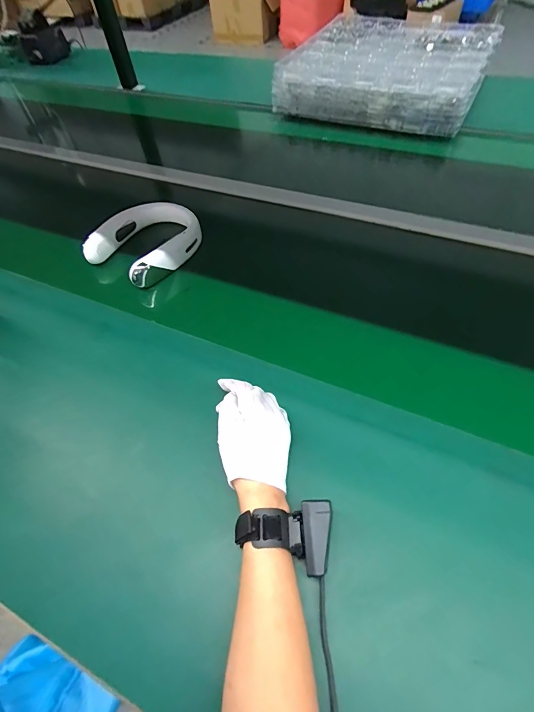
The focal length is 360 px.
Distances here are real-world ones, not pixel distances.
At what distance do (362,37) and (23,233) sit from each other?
1.112 m

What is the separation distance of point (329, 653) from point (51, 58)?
7.083ft

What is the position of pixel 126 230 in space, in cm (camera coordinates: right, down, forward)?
(-29.2, -26.0, 74.5)

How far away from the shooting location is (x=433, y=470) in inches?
16.73

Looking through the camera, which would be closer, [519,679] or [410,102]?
[519,679]

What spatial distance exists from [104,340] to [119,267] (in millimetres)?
215

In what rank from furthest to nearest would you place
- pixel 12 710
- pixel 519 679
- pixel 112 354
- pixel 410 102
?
1. pixel 410 102
2. pixel 112 354
3. pixel 12 710
4. pixel 519 679

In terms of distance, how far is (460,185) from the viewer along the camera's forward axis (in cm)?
174.1

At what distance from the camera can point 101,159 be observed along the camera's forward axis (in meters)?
0.983

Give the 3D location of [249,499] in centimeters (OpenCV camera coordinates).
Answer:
(-1.9, 15.0, 37.5)

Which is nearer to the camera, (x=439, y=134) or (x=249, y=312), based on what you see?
(x=249, y=312)

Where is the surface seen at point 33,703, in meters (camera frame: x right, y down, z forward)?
(-0.243, 0.361, 0.373)

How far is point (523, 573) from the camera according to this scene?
36.0 centimetres

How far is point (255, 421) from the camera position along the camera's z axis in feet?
1.336

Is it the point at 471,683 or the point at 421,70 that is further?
the point at 421,70

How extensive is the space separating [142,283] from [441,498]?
0.574 metres

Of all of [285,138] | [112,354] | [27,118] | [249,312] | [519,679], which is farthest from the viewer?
[27,118]

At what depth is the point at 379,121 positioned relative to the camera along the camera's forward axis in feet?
3.059

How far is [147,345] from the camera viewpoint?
576mm

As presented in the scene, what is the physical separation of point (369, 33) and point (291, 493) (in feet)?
4.444

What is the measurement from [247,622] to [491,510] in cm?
28.2

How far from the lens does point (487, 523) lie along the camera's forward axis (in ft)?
1.275

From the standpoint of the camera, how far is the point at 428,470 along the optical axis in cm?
42.6
